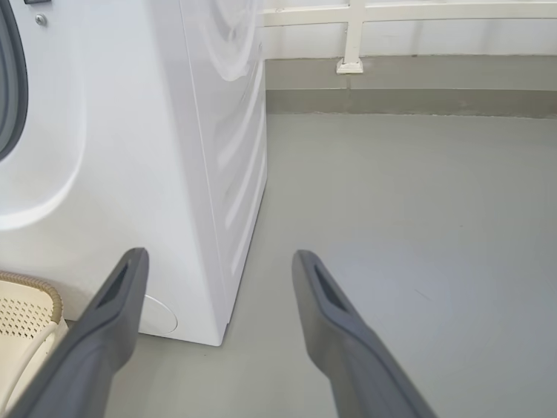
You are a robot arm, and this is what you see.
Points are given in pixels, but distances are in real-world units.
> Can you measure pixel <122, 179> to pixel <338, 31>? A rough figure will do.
Around 85 centimetres, point to point.
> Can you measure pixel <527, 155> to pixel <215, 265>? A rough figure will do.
Around 72 centimetres, point to point.
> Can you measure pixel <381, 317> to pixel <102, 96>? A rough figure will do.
Around 46 centimetres, point to point.
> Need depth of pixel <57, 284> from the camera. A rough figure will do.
That's 44 centimetres.
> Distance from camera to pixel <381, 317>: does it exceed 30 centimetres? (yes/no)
Yes.
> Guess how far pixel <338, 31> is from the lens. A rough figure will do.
The depth is 97 centimetres.
